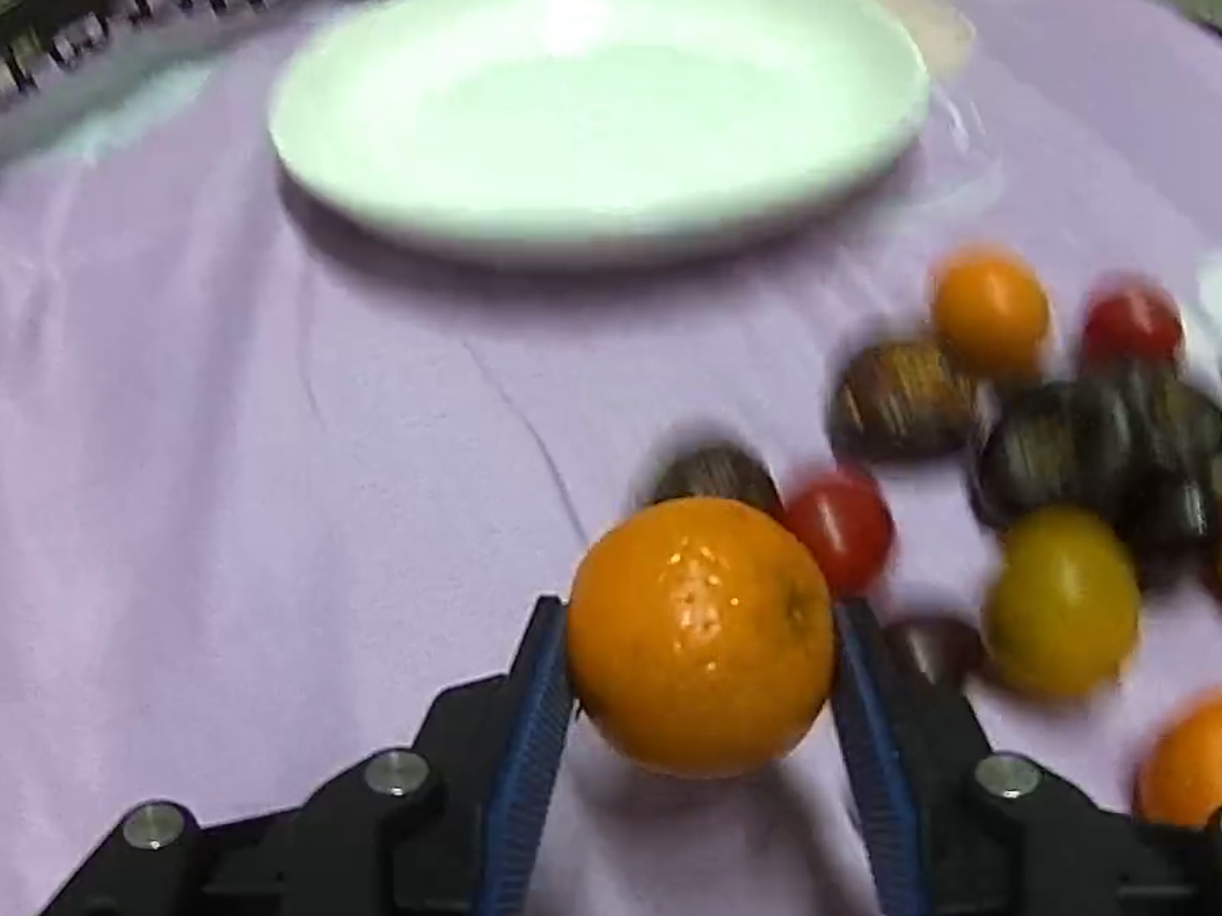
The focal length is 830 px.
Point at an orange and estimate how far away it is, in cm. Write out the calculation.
Position in the image: (701, 611)
Endpoints: (568, 636), (832, 636)
Size in the image = 832 - 568 = 264 px
Real size ≈ 3.6 cm
Distance from the camera = focal length · real size / size in the image = 830 · 3.6 / 264 = 11.3 cm
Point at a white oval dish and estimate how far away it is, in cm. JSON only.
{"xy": [550, 105], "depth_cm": 32.8}
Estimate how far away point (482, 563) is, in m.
0.187
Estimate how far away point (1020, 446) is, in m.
0.189
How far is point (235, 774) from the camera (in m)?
0.147
